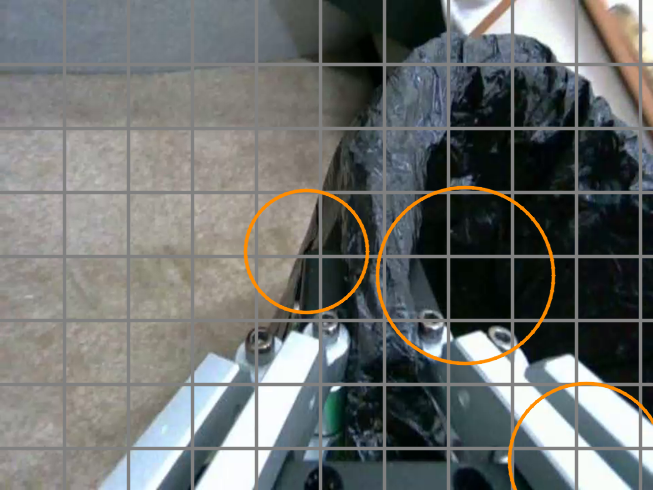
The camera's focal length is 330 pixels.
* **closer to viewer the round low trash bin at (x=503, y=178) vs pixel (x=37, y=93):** round low trash bin at (x=503, y=178)
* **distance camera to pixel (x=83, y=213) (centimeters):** 35
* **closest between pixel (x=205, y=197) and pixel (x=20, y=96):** pixel (x=20, y=96)
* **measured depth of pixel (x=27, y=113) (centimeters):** 34
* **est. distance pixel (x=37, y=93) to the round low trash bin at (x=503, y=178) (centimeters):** 45
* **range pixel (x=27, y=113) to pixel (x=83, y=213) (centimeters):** 9
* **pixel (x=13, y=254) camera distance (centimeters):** 30
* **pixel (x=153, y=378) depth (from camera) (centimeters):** 34
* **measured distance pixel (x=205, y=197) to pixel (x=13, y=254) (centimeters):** 20
